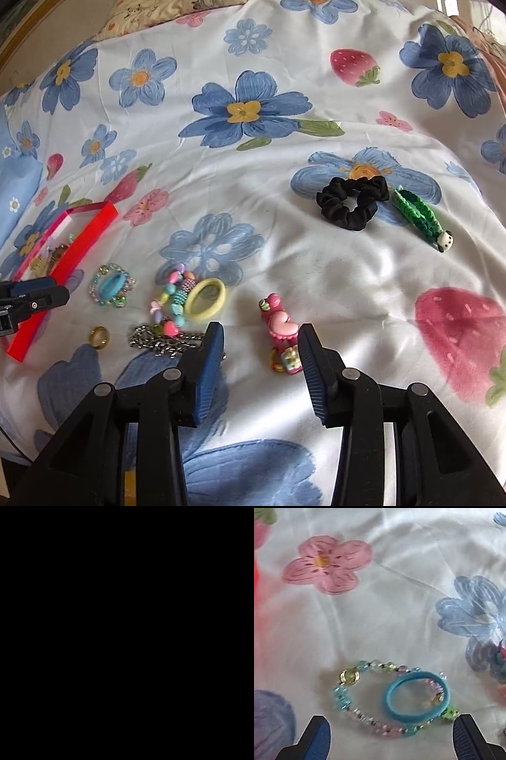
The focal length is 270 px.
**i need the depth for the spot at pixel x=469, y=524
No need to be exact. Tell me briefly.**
Maybe 12 inches.

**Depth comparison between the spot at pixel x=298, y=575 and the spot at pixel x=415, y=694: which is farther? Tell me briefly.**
The spot at pixel x=298, y=575, by depth.

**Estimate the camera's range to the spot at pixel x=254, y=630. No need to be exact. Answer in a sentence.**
I'd estimate 8 inches.

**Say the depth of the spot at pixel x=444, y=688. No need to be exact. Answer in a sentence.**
The camera is 7 inches from the spot at pixel x=444, y=688.

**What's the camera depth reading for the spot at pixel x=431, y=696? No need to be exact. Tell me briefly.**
Roughly 7 inches.

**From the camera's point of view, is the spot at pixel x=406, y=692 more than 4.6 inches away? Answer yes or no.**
Yes.

